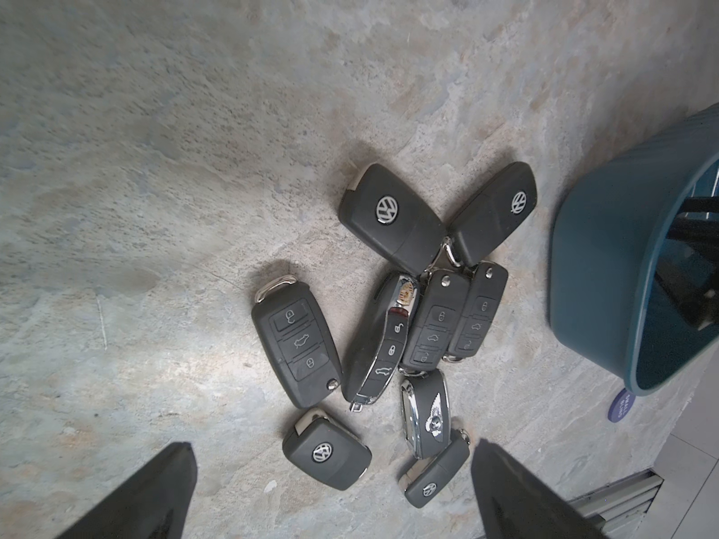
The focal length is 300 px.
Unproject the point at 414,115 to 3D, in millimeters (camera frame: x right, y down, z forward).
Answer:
(27, -73, 161)

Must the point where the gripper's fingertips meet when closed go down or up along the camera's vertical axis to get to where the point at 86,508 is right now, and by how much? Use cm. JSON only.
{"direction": "down", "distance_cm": 5.6}

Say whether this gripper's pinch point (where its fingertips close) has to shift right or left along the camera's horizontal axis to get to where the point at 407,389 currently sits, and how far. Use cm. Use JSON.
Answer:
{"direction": "right", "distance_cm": 3.9}

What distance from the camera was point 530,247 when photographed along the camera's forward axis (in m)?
0.23

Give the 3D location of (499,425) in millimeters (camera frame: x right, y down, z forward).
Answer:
(129, 137, 287)

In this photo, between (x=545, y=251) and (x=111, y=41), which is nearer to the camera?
(x=111, y=41)

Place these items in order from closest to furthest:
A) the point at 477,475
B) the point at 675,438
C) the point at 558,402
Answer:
the point at 477,475
the point at 558,402
the point at 675,438

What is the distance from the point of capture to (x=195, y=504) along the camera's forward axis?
0.522 feet

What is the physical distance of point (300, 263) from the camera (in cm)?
15.4

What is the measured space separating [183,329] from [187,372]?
2.1 centimetres

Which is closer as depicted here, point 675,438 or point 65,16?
point 65,16

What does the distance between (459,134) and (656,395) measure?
20.11 inches

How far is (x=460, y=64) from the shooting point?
16.6 centimetres

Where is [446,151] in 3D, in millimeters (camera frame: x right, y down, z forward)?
(47, -61, 176)

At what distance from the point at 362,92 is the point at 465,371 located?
0.650 ft

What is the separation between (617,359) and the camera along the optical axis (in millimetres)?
220

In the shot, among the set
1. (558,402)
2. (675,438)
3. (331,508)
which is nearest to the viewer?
(331,508)

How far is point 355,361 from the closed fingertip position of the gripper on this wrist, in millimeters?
80

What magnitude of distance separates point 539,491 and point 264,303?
0.380ft

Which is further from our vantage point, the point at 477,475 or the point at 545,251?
the point at 545,251

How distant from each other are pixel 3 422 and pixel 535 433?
404mm

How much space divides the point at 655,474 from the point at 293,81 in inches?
34.32

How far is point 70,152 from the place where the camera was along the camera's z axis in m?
0.10

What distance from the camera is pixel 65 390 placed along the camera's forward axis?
0.12m

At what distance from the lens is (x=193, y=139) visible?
0.12 metres

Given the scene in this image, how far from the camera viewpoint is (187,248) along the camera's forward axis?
12.6 cm

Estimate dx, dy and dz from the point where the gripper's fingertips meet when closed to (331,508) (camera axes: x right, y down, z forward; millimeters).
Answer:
(-13, 110, 120)
